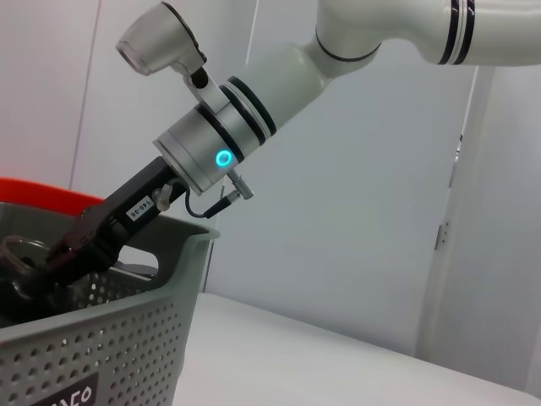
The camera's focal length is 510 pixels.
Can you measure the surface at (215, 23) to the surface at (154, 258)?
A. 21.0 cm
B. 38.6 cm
B
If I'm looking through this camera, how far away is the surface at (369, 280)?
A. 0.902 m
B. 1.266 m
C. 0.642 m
A
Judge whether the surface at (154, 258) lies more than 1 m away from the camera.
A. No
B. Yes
A
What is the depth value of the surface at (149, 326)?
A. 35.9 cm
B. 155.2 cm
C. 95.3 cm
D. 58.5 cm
A
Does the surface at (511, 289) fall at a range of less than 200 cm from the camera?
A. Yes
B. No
A
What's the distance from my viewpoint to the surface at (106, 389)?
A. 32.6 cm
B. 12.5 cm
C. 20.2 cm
A
